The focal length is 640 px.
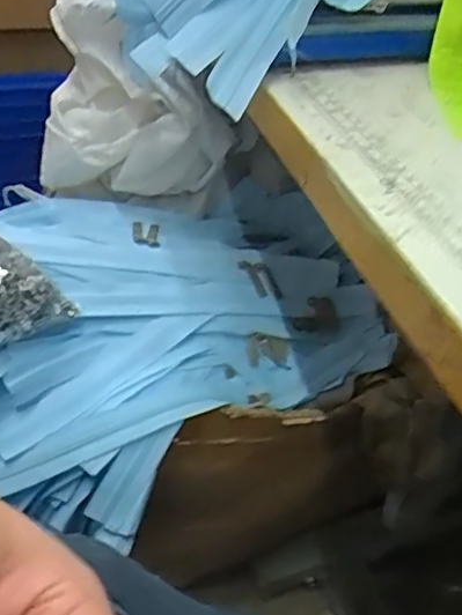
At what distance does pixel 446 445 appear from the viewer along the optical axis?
25.56 inches

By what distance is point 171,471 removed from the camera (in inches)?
24.54

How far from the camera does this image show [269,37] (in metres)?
0.442

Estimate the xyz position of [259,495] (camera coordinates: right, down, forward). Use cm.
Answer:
(3.0, 18.9, 65.2)

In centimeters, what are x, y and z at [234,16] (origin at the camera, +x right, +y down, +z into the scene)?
(0.2, -20.3, 44.0)

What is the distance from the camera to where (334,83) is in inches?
17.85

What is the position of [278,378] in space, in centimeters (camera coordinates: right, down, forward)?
(4.7, 6.9, 62.7)

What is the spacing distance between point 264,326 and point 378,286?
280 mm

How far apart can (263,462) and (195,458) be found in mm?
66

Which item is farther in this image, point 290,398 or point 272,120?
point 290,398

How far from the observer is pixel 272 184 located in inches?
25.96

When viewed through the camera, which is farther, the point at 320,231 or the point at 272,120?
the point at 320,231

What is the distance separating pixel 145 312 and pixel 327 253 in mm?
191

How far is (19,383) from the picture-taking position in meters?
0.536

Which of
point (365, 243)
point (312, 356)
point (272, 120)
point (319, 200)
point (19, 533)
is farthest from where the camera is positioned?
point (312, 356)

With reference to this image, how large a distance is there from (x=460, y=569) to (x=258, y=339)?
492 millimetres

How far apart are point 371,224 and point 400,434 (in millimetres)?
328

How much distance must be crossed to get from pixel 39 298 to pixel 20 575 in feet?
1.189

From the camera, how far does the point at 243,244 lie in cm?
65.5

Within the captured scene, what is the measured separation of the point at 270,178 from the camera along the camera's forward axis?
0.659m

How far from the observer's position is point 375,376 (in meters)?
0.597

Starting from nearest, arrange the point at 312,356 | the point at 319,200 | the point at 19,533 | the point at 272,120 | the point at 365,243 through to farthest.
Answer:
the point at 19,533
the point at 365,243
the point at 319,200
the point at 272,120
the point at 312,356

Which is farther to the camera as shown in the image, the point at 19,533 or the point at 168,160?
the point at 168,160
